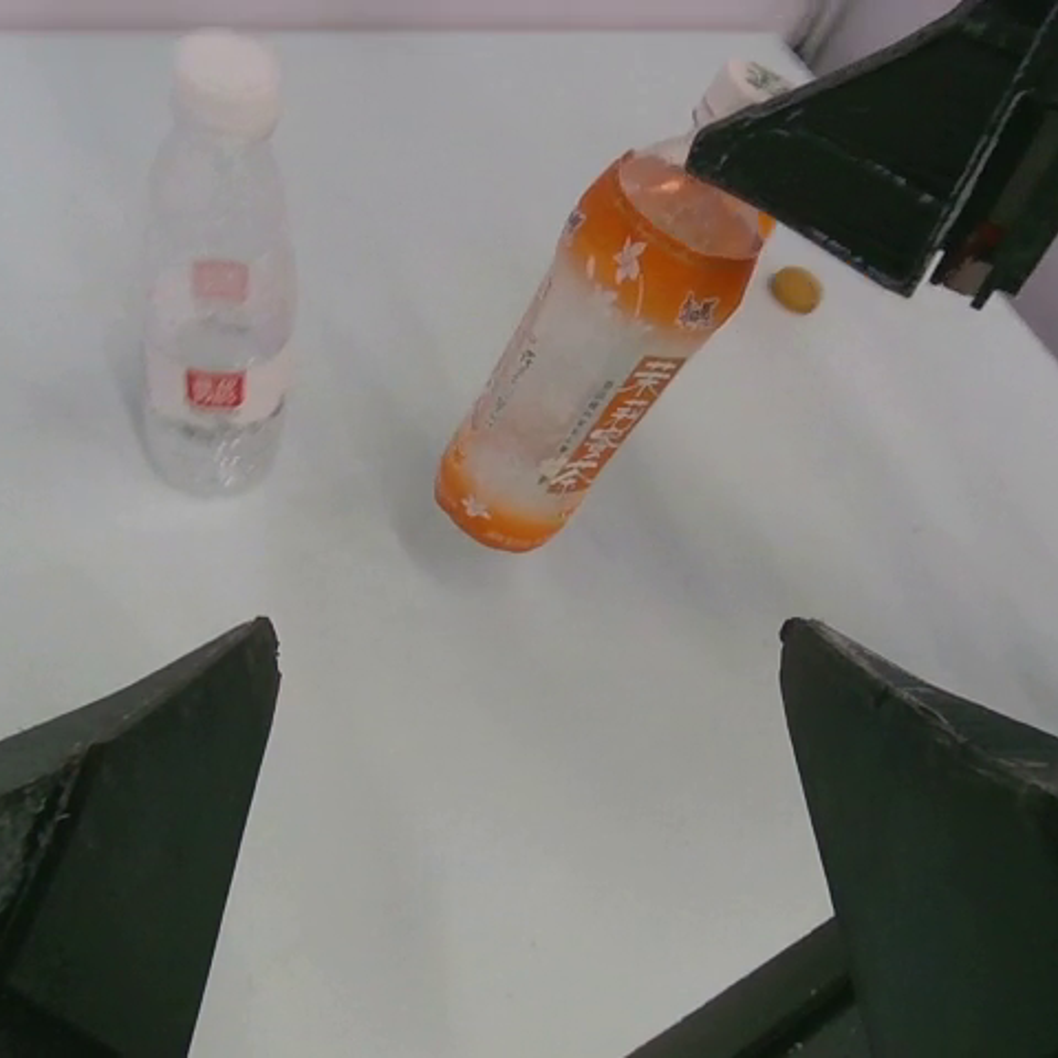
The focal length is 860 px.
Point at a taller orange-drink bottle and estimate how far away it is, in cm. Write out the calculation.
Pixel: (574, 397)
Endpoints: (533, 298), (657, 397)
Span in pixels = √((657 - 533)² + (397 - 298)²) = 159 px
Real span ≈ 5.9 cm
Distance = focal length · real span / span in pixels = 860 · 5.9 / 159 = 31.9 cm
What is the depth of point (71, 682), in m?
0.379
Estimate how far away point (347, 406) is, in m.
0.495
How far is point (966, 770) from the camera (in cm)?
8.7
